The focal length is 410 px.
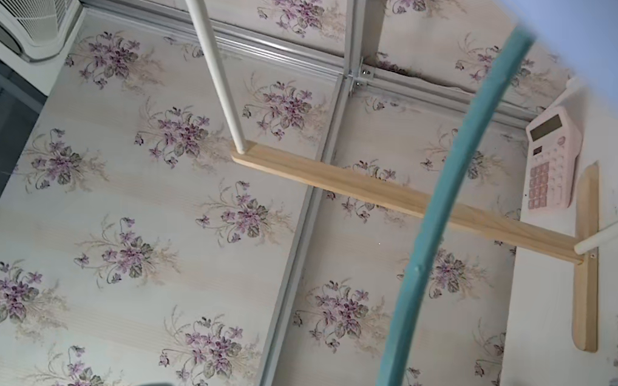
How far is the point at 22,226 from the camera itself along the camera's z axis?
2.564 ft

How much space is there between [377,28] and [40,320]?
0.748 meters

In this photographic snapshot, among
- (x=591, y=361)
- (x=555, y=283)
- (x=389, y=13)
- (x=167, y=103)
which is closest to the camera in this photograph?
(x=591, y=361)

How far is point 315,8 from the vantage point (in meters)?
0.743

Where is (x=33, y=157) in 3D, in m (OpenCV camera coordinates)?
(-0.491, -0.058, 0.815)

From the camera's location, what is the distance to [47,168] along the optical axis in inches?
31.89

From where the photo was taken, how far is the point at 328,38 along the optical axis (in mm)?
800

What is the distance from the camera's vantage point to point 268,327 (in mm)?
728

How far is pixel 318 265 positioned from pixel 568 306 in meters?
0.414

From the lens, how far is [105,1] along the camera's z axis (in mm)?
877

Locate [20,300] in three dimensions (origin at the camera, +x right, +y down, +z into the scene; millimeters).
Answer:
(-477, 170, 748)

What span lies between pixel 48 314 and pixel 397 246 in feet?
2.009

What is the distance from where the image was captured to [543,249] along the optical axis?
46.4 centimetres

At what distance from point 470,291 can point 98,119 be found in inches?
30.18

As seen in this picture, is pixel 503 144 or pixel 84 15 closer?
pixel 503 144

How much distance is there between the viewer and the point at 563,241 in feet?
1.516

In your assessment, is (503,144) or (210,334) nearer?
(210,334)

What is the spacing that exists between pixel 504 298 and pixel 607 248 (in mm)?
308

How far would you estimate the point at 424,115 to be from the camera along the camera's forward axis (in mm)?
823

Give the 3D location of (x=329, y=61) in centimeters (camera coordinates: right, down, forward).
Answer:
(4.9, -24.4, 82.4)

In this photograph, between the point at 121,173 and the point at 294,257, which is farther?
the point at 121,173

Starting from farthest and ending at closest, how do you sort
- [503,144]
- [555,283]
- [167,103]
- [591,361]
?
[167,103]
[503,144]
[555,283]
[591,361]

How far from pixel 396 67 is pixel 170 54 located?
45.6 centimetres
